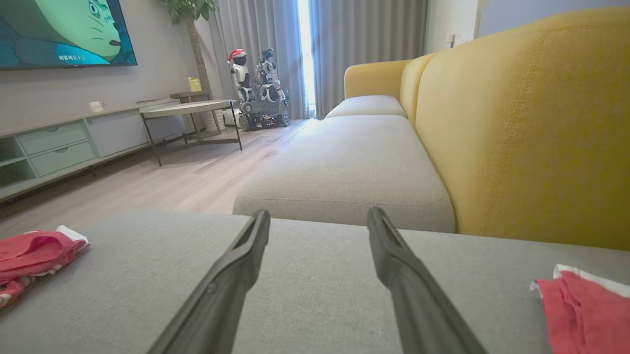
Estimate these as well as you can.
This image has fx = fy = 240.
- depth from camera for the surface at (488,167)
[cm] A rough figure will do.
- roughly 44 cm
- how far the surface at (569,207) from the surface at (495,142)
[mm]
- roughly 166 mm
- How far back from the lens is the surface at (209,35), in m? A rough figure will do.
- roughly 3.43 m
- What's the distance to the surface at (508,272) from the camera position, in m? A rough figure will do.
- roughly 0.28 m
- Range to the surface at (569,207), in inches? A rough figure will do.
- roughly 16 in
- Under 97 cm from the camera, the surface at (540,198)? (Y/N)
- Y
